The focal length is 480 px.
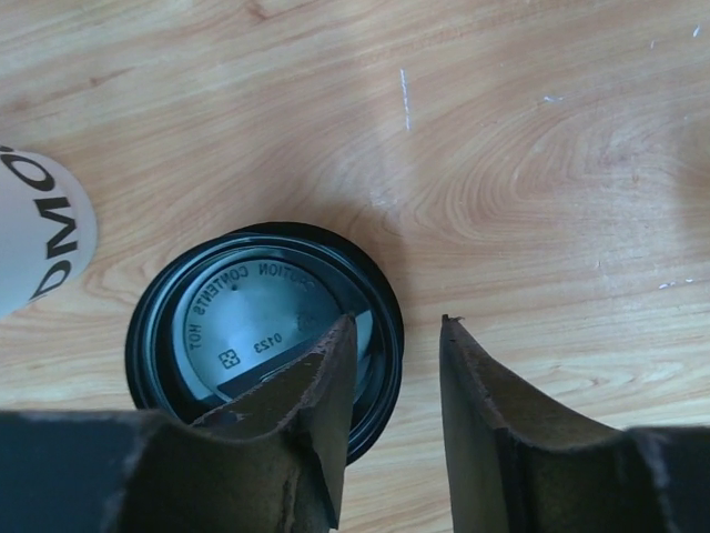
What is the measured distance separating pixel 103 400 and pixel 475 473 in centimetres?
23.2

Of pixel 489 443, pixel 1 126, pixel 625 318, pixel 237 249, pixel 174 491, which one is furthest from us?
pixel 1 126

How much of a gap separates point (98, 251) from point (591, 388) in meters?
0.229

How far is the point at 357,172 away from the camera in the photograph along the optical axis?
0.641 ft

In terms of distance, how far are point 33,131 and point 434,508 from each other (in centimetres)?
24.9

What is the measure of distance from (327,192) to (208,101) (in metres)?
0.061

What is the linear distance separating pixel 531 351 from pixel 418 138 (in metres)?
0.101

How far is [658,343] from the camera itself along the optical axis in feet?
0.608

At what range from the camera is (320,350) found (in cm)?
11.4

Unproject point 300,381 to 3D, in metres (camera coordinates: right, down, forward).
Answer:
(-0.010, 0.022, 0.095)

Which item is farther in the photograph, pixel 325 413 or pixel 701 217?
pixel 701 217

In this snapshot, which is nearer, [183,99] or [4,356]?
[183,99]

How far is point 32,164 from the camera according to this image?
20.5 cm

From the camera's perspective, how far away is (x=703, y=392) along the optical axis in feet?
0.610

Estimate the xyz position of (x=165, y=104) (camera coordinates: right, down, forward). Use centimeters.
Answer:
(-7.7, -6.7, 20.6)

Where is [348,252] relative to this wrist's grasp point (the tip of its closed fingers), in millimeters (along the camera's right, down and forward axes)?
(-15, -24, 18)

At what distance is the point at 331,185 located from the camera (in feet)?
0.653

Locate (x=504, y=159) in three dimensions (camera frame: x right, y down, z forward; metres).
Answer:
(0.058, -0.042, 0.182)

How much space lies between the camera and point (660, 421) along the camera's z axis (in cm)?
19.3

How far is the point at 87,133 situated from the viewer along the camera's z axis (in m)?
0.217

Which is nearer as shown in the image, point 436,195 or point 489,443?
point 489,443

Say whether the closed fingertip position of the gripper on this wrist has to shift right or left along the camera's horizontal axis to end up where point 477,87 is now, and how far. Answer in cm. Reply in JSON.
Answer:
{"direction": "right", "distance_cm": 3.3}

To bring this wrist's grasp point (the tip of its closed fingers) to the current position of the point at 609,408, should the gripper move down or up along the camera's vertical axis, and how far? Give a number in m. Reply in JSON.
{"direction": "down", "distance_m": 0.042}

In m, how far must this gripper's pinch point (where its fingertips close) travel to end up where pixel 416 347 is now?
0.063

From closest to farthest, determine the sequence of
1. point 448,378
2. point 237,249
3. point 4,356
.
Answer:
point 448,378 → point 237,249 → point 4,356

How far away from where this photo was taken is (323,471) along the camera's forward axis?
0.074 meters

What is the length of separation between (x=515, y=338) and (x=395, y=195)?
0.257ft
